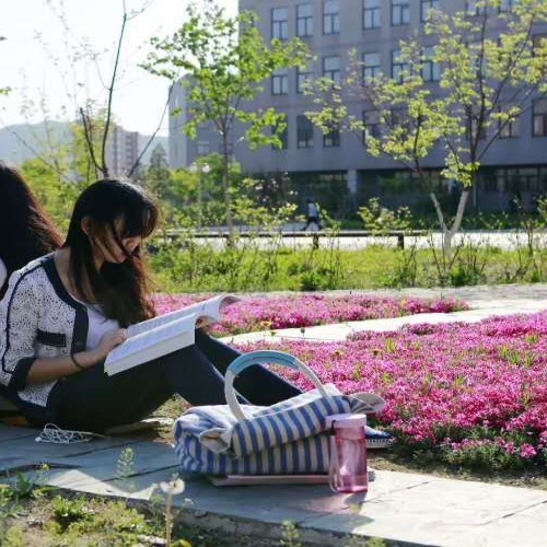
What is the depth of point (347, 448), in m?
4.074
